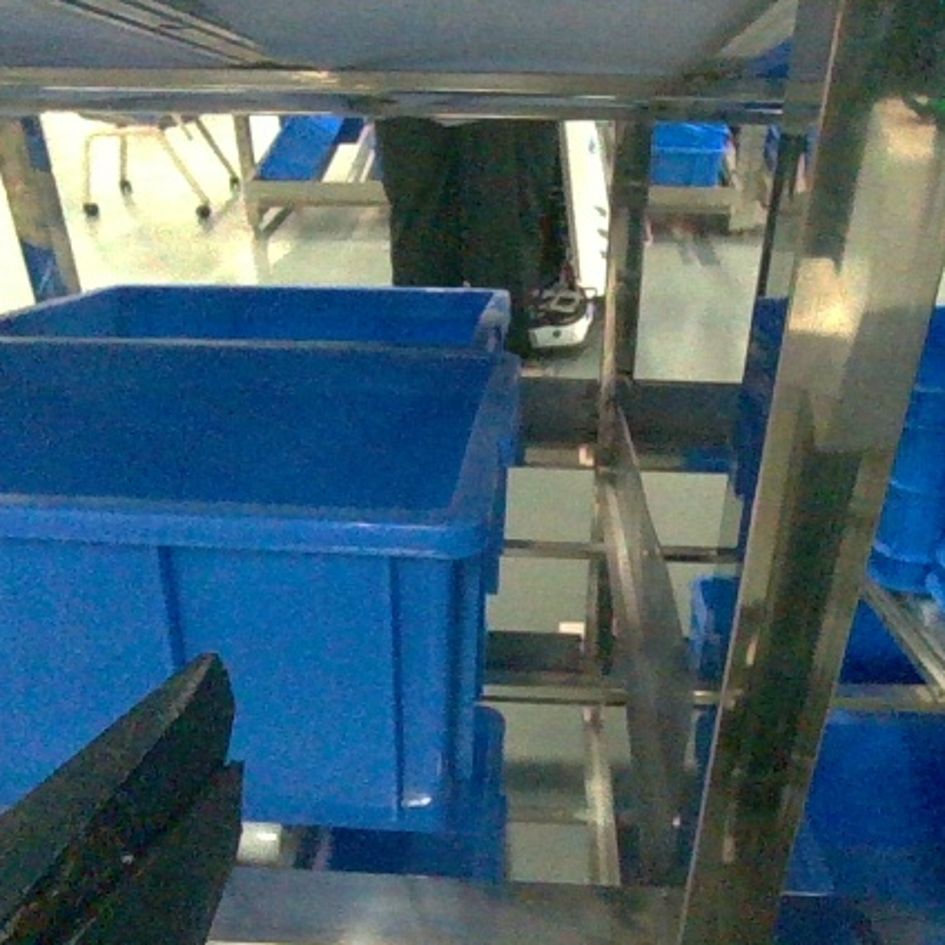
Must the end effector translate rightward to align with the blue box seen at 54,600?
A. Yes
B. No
B.
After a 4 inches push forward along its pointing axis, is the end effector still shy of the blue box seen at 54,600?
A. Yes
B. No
A.
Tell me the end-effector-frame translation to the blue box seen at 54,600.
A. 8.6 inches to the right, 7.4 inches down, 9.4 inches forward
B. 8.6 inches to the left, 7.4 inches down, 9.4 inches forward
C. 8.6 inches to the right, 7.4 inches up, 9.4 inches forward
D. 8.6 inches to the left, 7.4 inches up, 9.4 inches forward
B.
